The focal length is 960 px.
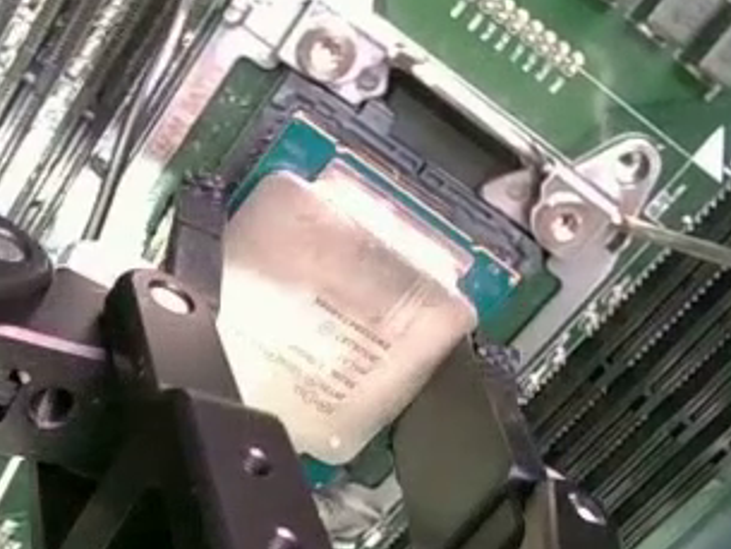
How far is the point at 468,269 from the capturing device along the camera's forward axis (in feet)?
0.511

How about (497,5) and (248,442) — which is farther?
(497,5)

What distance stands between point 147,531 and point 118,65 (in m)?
0.082

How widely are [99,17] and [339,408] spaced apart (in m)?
0.070

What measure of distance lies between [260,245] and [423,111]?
1.28 inches

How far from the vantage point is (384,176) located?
0.150m

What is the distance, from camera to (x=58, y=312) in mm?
108

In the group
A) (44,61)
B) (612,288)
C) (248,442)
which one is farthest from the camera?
(612,288)

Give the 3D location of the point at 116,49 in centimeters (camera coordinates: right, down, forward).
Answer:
(-3.7, -3.3, 14.3)

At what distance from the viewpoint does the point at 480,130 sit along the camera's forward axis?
152mm

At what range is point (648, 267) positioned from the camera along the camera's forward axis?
16.6 centimetres

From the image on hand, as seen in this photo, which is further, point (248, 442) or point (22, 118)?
point (22, 118)

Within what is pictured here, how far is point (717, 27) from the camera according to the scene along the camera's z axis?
5.86 inches

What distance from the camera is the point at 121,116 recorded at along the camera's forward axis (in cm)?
14.6

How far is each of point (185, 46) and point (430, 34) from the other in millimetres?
36

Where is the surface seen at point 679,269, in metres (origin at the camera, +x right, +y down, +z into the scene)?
(0.051, 0.000, 0.164)

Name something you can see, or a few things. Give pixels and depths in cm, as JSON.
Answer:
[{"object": "cpu", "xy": [336, 288], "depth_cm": 14.8}, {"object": "open socket", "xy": [331, 118], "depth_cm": 14.8}]

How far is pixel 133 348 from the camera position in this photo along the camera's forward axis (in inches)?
3.92
